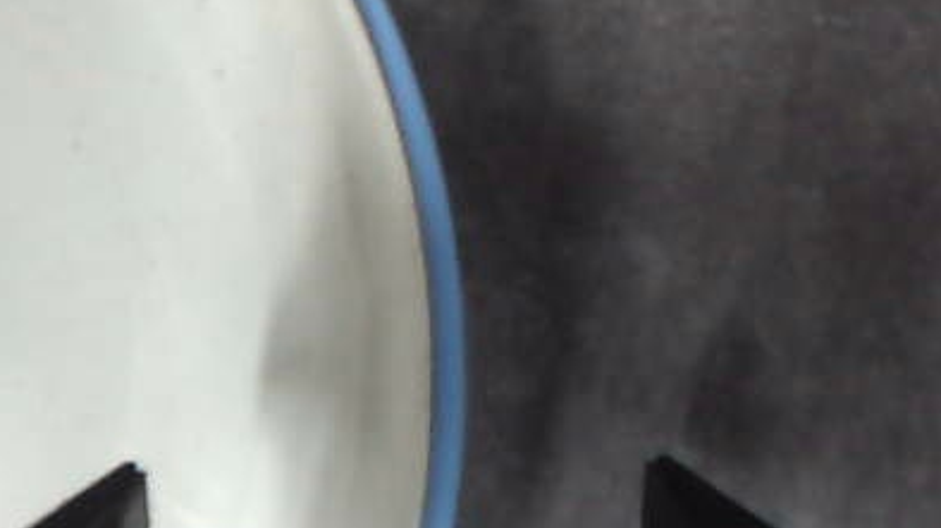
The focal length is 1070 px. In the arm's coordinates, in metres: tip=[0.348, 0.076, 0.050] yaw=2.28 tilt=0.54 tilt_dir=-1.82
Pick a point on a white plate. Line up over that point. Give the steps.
White plate: at (29, 180)
Spot straight below the gripper: (402, 495)
Gap right in the picture: about -0.058 m
Gap up in the picture: about 0.039 m
Picture right, in the arm's axes = (cos(yaw), sin(yaw)) = (cos(2.28), sin(2.28)) = (-0.651, 0.759)
Picture up, in the arm's axes = (-sin(yaw), cos(yaw)) = (-0.759, -0.651)
Move = gap right * picture right + gap up * picture up = -0.058 * (-0.651, 0.759) + 0.039 * (-0.759, -0.651) = (0.008, -0.069) m
New position = tip + move = (0.348, 0.076) + (0.008, -0.069) = (0.356, 0.007) m
Length of the move = sqrt(0.008^2 + (-0.069)^2) = 0.069 m
Already lined up (within 0.02 m)? 0.069 >= 0.02, so no
